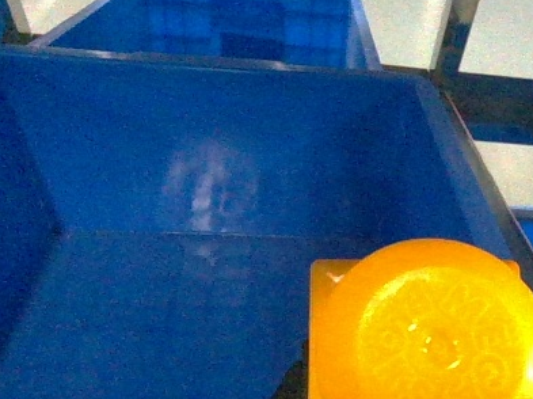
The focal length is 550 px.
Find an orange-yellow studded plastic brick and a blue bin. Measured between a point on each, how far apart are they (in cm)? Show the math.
Orange-yellow studded plastic brick: pixel (434, 356), depth ≈ 6.4 cm
Blue bin: pixel (151, 14), depth ≈ 79.3 cm
Offset in the image plane ≈ 47.5 cm
Depth offset = 79.3 − 6.4 = 72.9 cm
Straight-line distance = √(offset in the image plane² + depth offset²) = √(47.5² + 72.9²) = 87.0 cm
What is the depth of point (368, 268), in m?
0.072
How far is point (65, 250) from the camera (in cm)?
49.4
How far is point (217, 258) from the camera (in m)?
0.506
